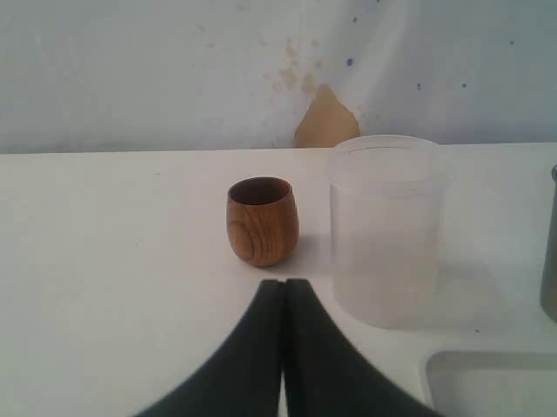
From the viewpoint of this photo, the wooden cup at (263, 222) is 15.9 inches away.
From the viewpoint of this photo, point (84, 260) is 18.6 inches away.
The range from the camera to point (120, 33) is 25.6 inches.
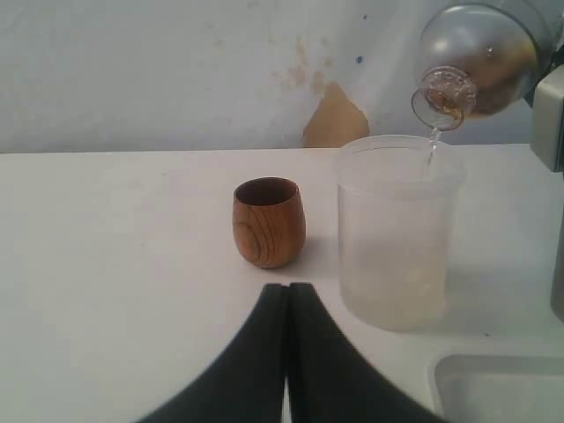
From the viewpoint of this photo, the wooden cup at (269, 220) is 15.9 inches away.
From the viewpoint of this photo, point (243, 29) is 25.1 inches away.
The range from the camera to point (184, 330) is 15.1 inches.
